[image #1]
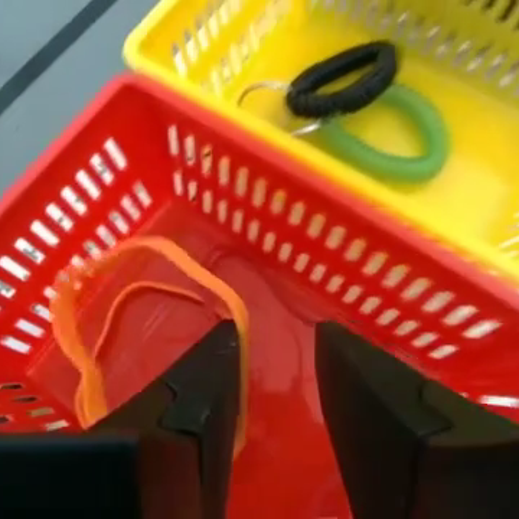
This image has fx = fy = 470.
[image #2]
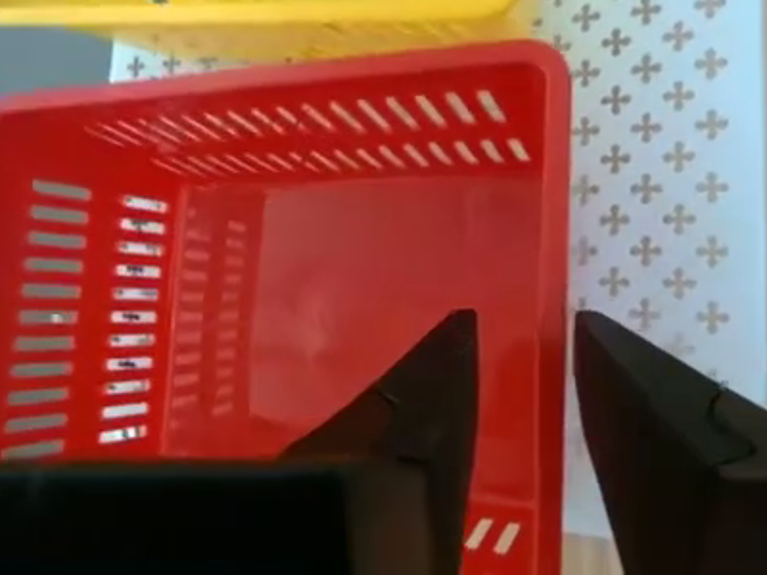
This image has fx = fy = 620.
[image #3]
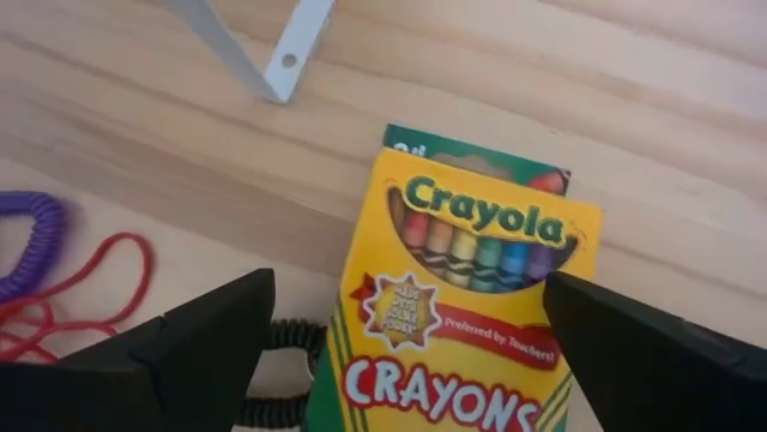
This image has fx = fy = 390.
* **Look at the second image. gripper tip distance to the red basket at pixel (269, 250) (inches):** 5
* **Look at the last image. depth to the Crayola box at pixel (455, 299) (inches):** 5
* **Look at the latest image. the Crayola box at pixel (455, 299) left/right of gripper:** right
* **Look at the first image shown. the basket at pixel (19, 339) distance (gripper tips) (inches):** 4
